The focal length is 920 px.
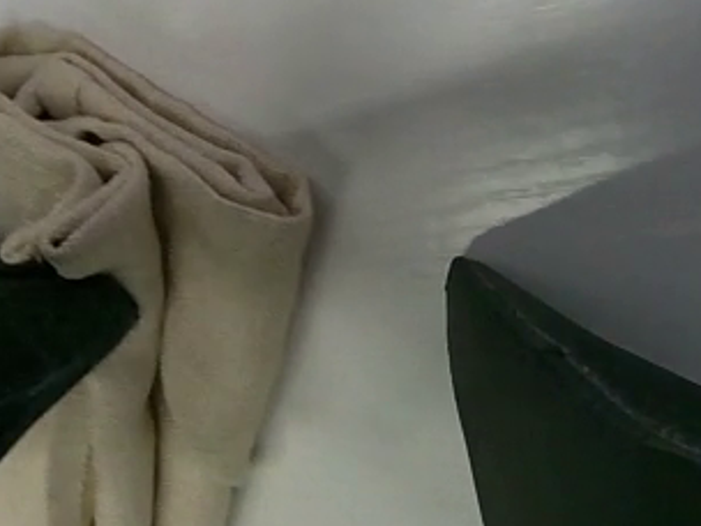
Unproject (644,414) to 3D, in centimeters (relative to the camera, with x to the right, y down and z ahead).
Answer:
(2.7, 1.4, 8.9)

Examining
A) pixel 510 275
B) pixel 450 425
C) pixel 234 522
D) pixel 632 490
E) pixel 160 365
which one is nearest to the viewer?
pixel 632 490

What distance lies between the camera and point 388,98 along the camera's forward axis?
0.14m

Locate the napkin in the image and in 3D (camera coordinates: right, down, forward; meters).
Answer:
(204, 280), at (-0.028, 0.003, 0.171)

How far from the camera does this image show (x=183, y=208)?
6.42 inches

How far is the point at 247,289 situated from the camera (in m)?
0.17

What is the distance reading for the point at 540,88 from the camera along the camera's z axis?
127mm

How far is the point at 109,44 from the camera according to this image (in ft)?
0.58

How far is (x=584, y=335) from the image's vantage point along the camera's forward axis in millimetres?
113

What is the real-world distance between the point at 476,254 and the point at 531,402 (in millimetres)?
40

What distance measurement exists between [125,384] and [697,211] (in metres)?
0.12

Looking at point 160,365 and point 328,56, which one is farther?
point 160,365

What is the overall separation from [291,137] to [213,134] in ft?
0.06

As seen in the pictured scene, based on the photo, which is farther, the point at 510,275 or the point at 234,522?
the point at 234,522

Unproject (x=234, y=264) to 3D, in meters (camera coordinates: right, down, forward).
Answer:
(-0.021, 0.000, 0.164)

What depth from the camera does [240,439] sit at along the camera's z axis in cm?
19.7

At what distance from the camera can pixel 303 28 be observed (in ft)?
0.48

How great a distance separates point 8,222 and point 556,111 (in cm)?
10.8
